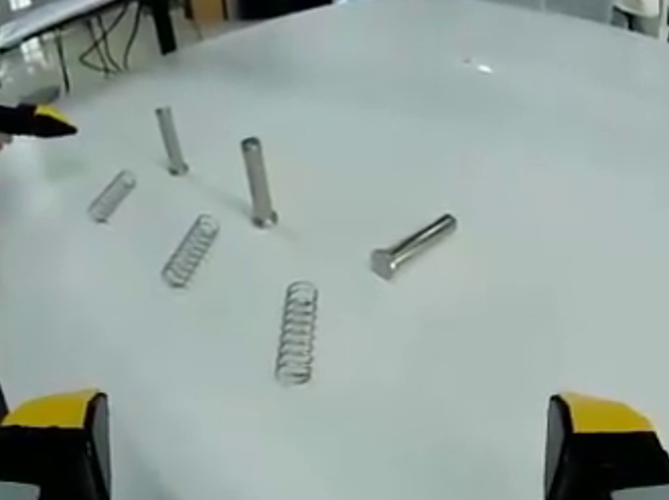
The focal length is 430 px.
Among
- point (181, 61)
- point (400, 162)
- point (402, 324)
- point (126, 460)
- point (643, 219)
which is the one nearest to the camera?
point (126, 460)

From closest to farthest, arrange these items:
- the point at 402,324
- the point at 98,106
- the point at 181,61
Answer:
the point at 402,324 < the point at 98,106 < the point at 181,61

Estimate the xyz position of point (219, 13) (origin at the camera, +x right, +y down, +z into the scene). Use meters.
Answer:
(-1.457, -3.033, 4.783)

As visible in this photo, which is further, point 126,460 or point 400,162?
point 400,162

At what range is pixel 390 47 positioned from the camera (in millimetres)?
585

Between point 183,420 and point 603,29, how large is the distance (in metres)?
1.064

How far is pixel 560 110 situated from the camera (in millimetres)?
388

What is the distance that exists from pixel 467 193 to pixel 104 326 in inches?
9.59

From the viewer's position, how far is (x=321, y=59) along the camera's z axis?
55.2 centimetres

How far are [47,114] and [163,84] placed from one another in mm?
253

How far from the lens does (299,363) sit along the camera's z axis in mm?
191

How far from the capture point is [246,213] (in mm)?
284

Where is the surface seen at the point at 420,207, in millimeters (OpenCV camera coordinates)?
(56, -27, 275)

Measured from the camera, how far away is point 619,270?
0.704 feet

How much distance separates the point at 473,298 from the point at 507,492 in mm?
103

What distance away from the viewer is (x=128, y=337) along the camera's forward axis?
0.675 feet

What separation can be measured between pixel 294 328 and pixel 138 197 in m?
0.187

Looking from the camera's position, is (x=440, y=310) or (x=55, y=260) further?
(x=55, y=260)

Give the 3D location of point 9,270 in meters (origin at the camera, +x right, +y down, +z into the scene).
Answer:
(-0.238, 0.021, 0.250)

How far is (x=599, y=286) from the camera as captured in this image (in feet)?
0.683

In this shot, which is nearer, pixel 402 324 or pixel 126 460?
pixel 126 460

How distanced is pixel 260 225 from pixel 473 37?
0.563 m

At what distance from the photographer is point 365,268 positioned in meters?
0.236
